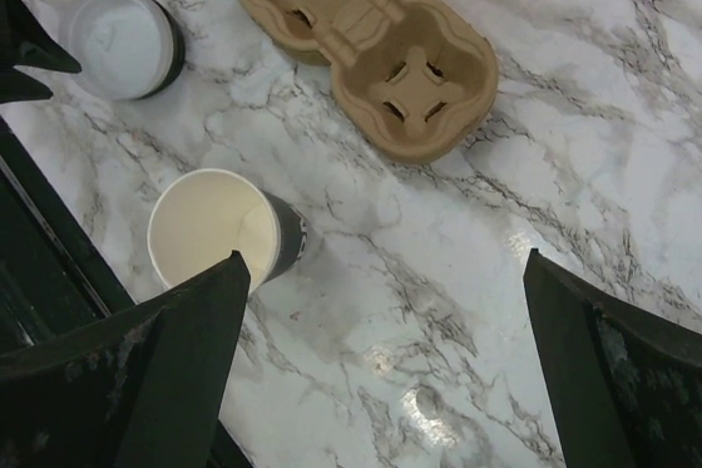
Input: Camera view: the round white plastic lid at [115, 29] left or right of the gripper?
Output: Left
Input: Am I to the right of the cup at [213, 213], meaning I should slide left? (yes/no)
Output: Yes
